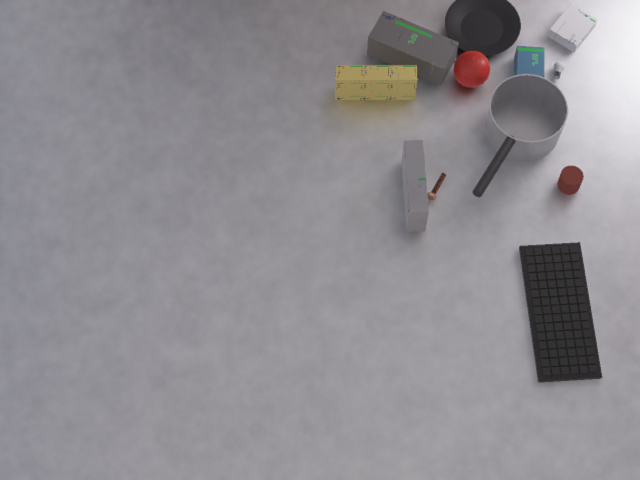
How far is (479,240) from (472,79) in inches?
14.60

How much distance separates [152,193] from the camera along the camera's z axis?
9.028 feet

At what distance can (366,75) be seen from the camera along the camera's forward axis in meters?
2.772

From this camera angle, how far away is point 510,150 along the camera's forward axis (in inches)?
108.30

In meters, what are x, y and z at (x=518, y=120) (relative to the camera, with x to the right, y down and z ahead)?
(0.443, -0.267, 2.822)

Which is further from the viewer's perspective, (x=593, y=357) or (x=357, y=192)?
(x=357, y=192)

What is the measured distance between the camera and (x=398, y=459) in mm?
2511

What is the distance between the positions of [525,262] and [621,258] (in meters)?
0.208

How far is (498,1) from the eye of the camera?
2.937 m

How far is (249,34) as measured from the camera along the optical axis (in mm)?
2920

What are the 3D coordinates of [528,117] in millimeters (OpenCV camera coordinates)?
(466, -274, 2825)

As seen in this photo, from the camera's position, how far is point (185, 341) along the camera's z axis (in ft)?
8.570

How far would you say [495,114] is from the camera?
2828mm

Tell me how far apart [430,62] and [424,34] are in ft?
0.243

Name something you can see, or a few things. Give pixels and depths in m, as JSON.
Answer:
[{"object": "keyboard", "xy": [559, 312], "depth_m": 2.621}]

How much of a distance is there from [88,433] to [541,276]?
0.986 metres

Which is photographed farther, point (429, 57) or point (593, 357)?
point (429, 57)
